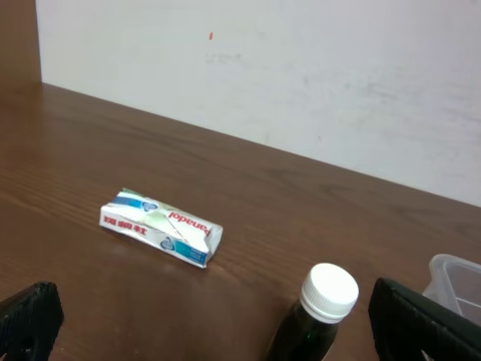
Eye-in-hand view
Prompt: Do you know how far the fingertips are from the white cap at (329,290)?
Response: 0.115 metres.

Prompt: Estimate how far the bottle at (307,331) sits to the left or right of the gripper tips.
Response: Right: 0.059 metres.

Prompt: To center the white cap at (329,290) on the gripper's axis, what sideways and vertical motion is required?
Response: Right: 0.069 metres / down: 0.063 metres.

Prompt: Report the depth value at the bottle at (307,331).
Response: 0.191 metres.

